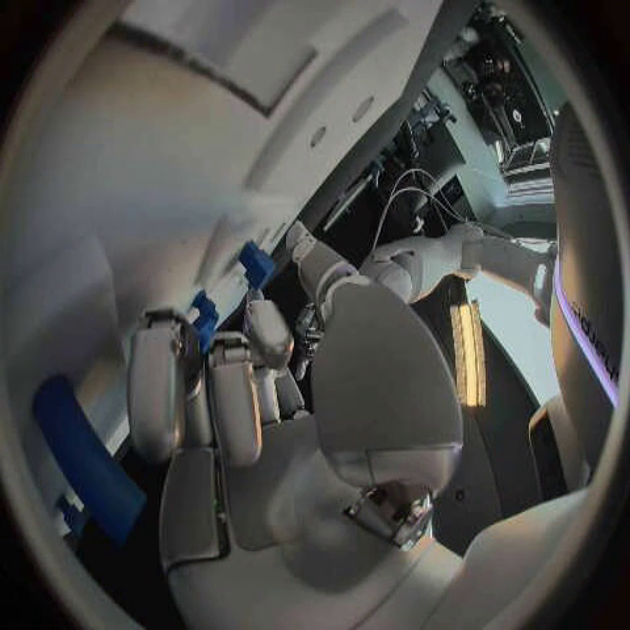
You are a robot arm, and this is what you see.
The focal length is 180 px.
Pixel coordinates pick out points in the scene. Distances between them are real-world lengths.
How far is the spot at (x=198, y=292) located from the spot at (x=436, y=142)?
About 157.8 centimetres
Are the camera and the spot at (x=436, y=142) less than 200 centimetres apart? (yes/no)
Yes
From the camera, how far is the spot at (x=206, y=274)?
About 10.6 centimetres
I need to know if the spot at (x=302, y=126) is closer than 11 centimetres to the camera. (yes/no)
Yes
Work out how far the spot at (x=284, y=146) is from the camera's viewpoint.
About 7.4 centimetres
Check which of the spot at (x=198, y=292) and the spot at (x=445, y=330) is farther from the camera.
The spot at (x=445, y=330)
the depth at the spot at (x=310, y=126)?
About 7.4 centimetres
